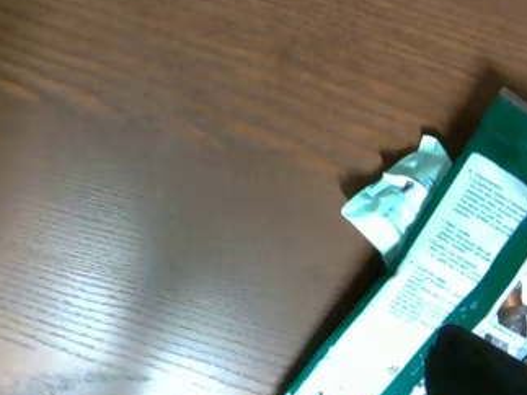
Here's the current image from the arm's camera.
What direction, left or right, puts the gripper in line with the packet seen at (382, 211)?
right

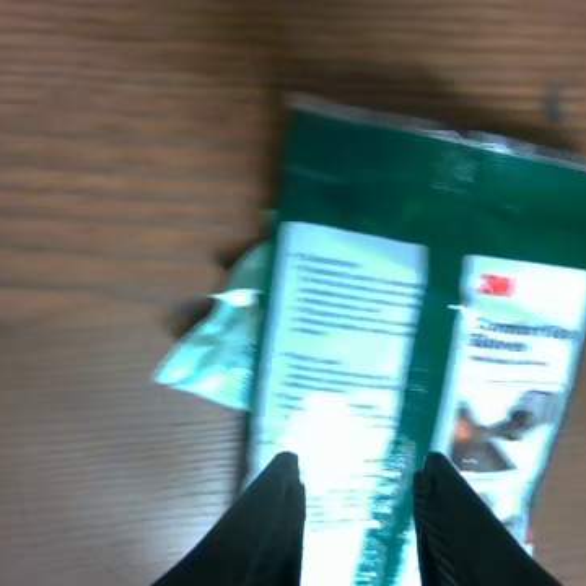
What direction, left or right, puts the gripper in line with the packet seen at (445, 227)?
right

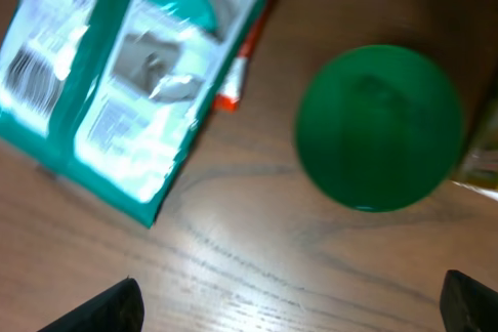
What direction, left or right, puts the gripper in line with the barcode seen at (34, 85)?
left

